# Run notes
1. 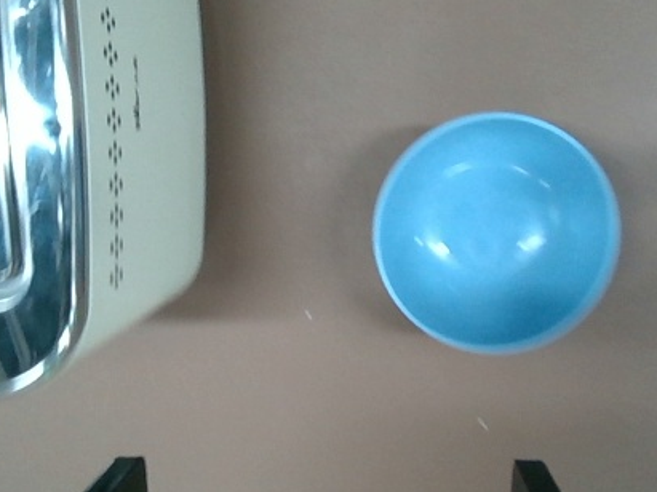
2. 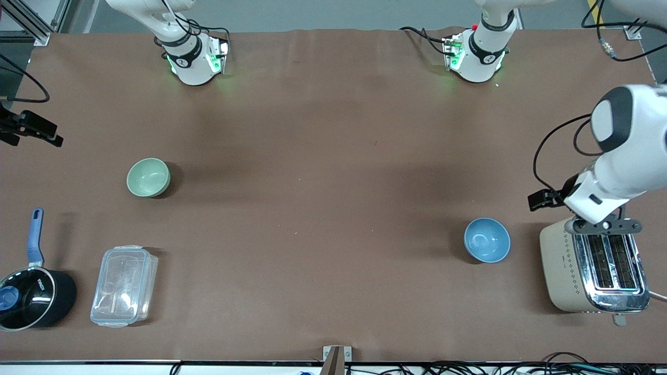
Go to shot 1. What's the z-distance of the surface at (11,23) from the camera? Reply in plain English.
9.0 in from the camera.
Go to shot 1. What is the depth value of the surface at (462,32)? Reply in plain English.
Roughly 14.8 in from the viewpoint.
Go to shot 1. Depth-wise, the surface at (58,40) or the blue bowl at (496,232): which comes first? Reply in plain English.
Looks like the surface at (58,40).
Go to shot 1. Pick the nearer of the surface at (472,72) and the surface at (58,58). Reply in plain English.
The surface at (58,58) is the nearer one.
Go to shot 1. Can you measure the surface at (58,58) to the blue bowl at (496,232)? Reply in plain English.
About 10.1 in, straight-line.
